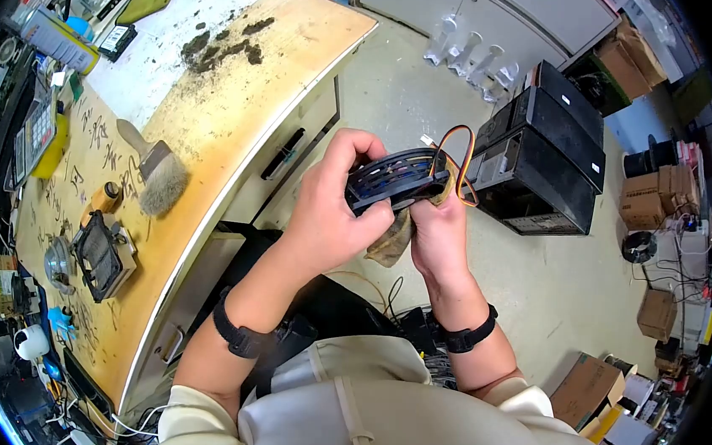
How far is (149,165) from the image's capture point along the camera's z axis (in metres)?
0.215

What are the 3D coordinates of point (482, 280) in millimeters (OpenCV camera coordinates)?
(545, 247, 1004)

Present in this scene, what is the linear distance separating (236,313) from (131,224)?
0.624 ft

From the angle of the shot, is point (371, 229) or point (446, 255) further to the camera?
point (446, 255)

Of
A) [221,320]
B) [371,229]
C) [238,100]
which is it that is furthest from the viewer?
[238,100]

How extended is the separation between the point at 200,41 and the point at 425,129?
908 millimetres

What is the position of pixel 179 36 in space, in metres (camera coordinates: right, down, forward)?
(-0.255, -0.276, 0.238)

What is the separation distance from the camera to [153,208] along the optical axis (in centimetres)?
20.7

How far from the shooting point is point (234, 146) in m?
0.241

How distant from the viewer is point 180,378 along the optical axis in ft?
0.656

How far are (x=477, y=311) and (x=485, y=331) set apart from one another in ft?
0.115

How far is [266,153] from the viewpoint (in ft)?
1.242

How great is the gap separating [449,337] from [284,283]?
0.625 ft

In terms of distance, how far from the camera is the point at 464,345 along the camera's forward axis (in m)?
0.250

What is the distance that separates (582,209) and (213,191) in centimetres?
94.2

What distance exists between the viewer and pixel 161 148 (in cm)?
22.1

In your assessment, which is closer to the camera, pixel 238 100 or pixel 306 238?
pixel 306 238

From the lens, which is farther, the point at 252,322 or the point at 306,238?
the point at 252,322

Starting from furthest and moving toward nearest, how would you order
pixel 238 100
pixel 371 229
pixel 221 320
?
pixel 238 100, pixel 221 320, pixel 371 229

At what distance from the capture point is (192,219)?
0.235 metres

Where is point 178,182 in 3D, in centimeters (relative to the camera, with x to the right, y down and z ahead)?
(-18.2, -4.2, 22.0)

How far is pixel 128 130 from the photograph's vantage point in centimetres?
22.7

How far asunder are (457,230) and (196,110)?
31.2cm
